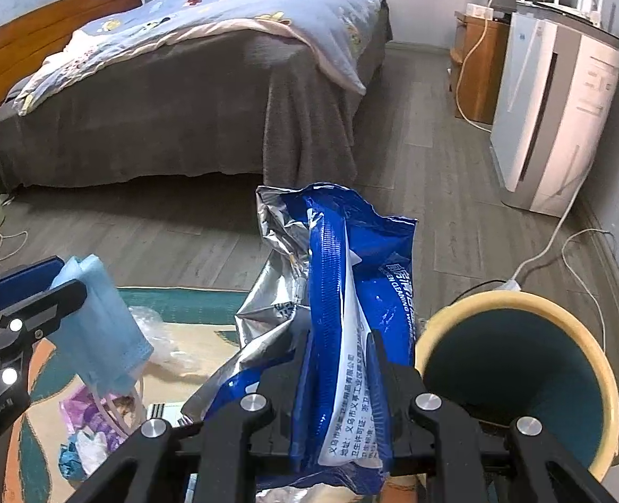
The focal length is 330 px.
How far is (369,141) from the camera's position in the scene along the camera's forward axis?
44.69 inches

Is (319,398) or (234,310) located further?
(234,310)

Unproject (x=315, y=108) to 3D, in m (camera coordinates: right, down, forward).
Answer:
(0.008, -0.300, 0.639)

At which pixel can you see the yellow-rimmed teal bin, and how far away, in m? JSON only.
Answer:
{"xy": [520, 371], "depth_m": 0.353}

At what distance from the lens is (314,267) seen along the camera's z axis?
0.134 metres

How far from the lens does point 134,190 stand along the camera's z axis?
1042 millimetres

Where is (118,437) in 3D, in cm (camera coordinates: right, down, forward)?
(-20.0, 18.4, 25.0)

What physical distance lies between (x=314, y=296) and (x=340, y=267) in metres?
0.017

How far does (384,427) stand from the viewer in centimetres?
7.0

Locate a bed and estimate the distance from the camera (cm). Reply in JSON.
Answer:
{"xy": [197, 74], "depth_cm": 63.0}

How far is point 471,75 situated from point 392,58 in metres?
1.267

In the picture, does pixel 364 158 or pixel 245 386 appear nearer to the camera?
pixel 245 386

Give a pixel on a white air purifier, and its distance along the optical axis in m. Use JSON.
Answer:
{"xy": [551, 111], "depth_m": 0.595}

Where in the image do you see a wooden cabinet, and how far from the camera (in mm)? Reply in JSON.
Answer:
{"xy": [478, 70], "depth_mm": 1094}

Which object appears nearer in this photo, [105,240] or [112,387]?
[112,387]

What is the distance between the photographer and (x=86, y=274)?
0.147m

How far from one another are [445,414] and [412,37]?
10.363 feet

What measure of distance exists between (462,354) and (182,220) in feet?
2.627

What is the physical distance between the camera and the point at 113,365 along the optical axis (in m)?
0.155

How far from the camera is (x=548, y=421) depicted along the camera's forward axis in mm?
305

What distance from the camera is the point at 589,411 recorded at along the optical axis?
0.759 feet
